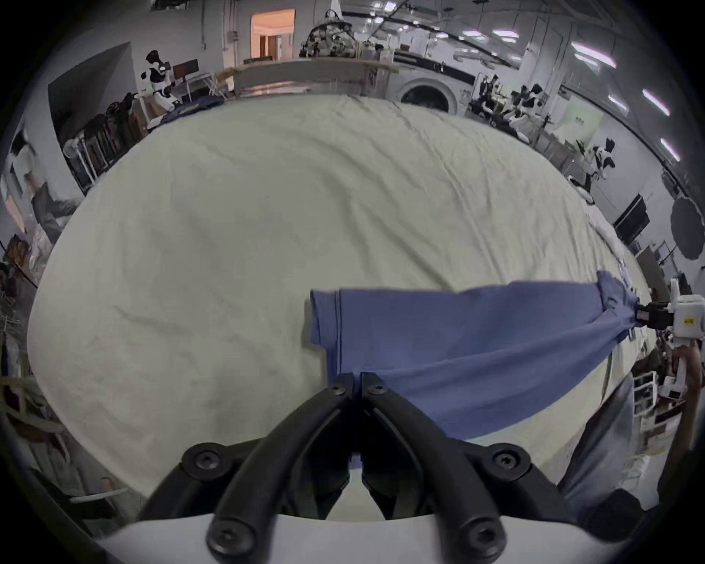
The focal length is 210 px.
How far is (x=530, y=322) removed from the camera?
17.0 centimetres

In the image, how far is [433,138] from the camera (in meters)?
0.408

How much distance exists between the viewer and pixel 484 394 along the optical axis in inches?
5.78

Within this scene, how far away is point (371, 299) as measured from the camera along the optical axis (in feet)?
0.550

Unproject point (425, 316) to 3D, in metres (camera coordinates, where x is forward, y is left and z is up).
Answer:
(0.167, -0.060, -0.029)

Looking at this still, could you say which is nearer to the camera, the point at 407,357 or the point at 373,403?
the point at 373,403

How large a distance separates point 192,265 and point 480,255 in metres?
0.328

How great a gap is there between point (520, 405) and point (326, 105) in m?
0.768

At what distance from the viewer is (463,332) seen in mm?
165

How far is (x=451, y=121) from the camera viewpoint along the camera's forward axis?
56.7 cm

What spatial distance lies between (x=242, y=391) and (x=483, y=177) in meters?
0.507

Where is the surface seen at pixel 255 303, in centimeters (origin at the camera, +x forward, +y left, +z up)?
(16.6, 8.4, -1.8)

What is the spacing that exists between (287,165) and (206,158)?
0.547ft

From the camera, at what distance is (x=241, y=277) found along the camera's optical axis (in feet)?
0.574

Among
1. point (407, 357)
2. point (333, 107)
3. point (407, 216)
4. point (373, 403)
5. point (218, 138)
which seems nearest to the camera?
point (373, 403)

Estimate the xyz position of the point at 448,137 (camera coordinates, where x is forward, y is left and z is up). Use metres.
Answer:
(0.439, -0.259, 0.393)

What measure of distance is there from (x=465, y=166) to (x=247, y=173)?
407 millimetres

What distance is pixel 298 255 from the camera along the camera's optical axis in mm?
195

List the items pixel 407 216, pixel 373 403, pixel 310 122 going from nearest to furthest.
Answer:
pixel 373 403 < pixel 407 216 < pixel 310 122

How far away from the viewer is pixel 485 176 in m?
0.346

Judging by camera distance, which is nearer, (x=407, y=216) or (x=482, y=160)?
(x=407, y=216)

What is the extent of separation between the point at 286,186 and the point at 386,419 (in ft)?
0.866

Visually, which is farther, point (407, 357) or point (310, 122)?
point (310, 122)
